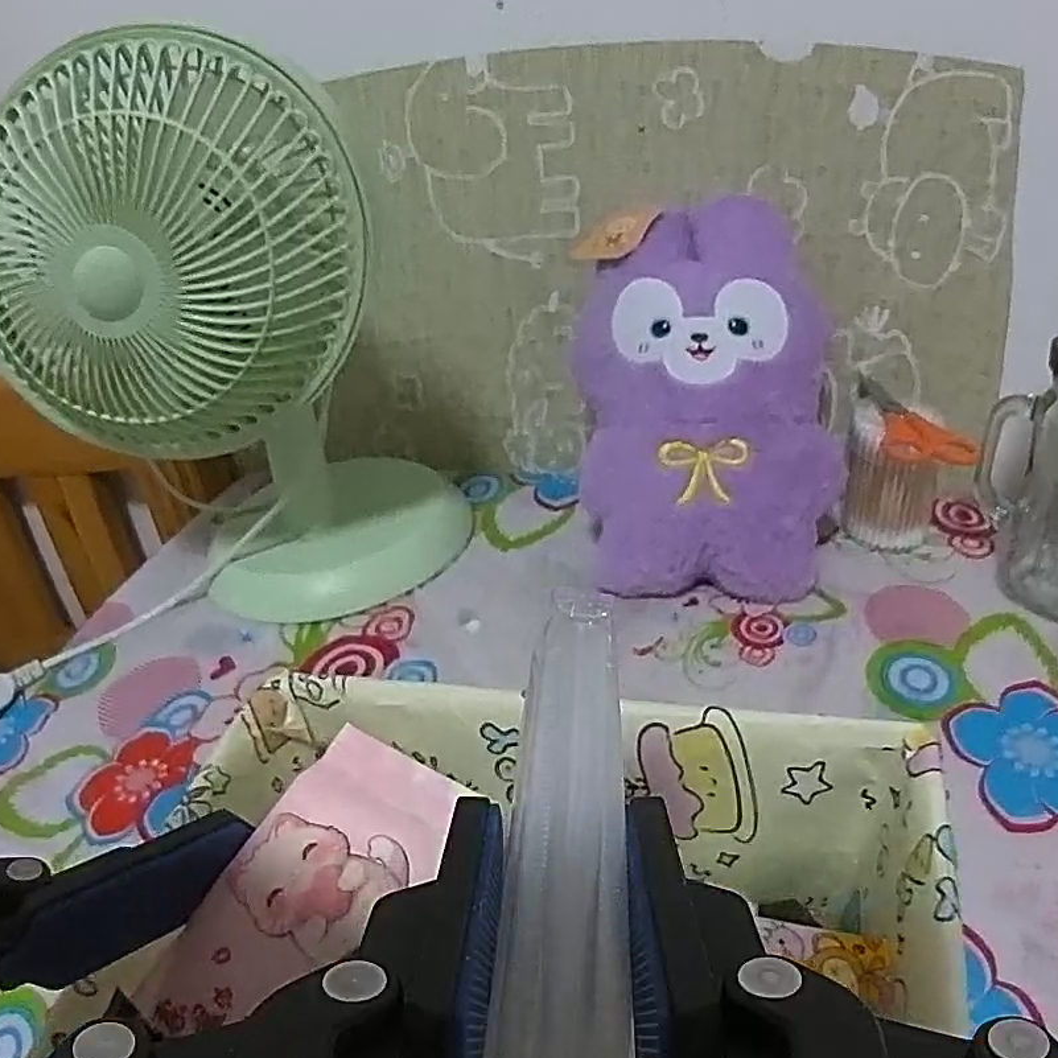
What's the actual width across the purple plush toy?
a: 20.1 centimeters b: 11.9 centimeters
b
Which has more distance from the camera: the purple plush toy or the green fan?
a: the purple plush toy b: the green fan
a
